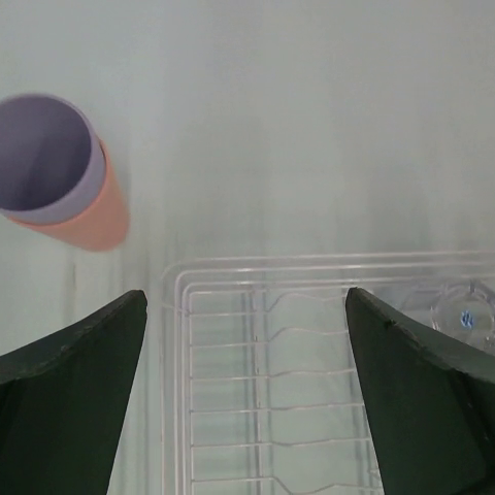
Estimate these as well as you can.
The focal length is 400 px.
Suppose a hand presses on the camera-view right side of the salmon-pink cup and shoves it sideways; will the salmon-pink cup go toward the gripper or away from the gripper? away from the gripper
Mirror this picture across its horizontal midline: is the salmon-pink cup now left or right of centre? left
